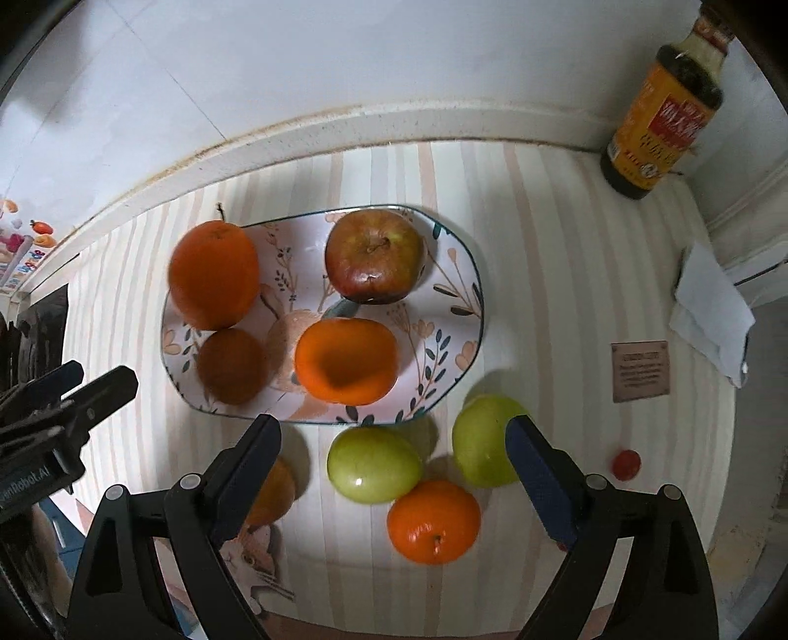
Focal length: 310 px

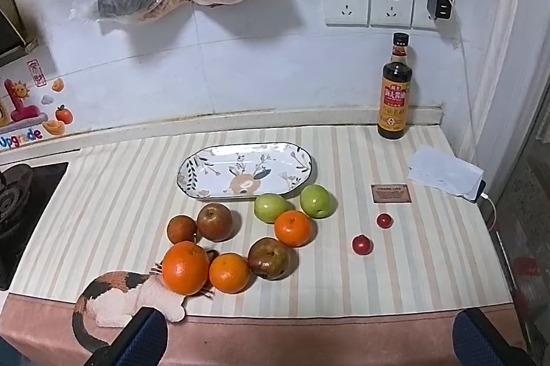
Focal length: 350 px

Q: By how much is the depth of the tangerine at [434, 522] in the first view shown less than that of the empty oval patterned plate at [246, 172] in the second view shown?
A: 54.4 centimeters
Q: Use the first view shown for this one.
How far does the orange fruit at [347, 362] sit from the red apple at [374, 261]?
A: 5.9 centimeters
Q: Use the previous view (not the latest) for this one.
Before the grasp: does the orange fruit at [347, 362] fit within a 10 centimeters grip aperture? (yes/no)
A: Yes
